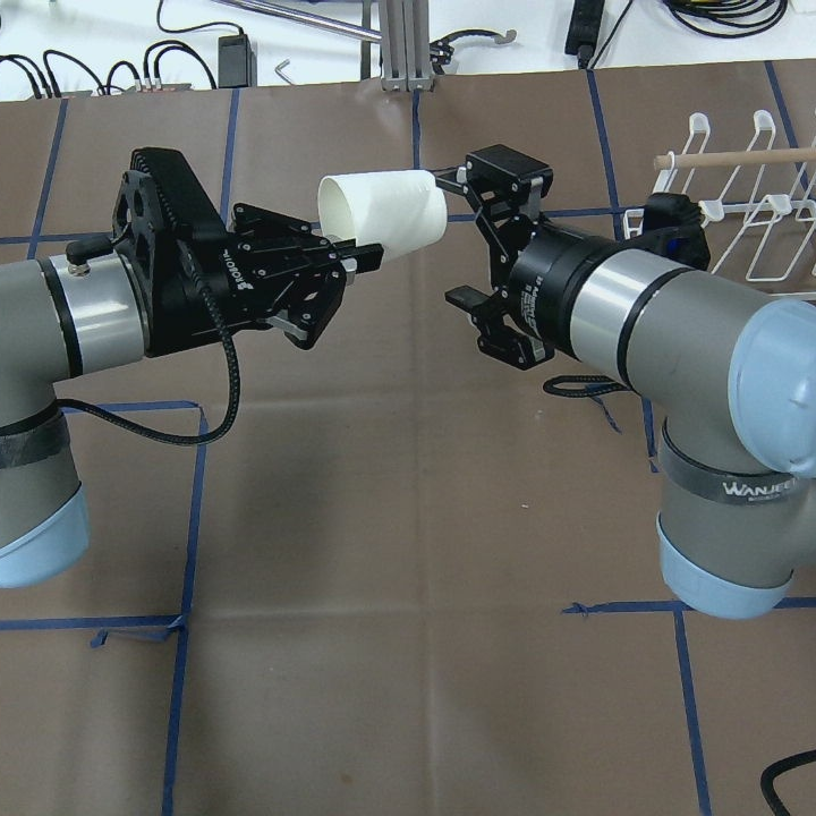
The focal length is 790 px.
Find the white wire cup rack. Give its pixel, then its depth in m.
(812, 194), 0.923 m
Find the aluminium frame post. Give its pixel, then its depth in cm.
(405, 24), 97.3 cm
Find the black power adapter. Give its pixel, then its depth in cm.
(237, 59), 120.3 cm
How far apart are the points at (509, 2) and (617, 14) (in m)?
0.167
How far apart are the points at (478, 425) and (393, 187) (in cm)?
34.1
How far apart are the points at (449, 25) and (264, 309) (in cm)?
89.5
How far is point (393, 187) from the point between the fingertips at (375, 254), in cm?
5.1
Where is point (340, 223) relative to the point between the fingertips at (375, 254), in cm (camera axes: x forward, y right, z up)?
4.7, -3.0, 3.4
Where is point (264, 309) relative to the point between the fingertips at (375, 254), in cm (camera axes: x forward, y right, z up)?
-7.4, -7.1, -5.1
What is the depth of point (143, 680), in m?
0.774
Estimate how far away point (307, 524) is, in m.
0.831
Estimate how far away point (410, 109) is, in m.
1.047
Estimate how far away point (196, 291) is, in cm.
49.5
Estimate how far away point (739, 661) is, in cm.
74.9
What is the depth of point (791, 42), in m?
1.169
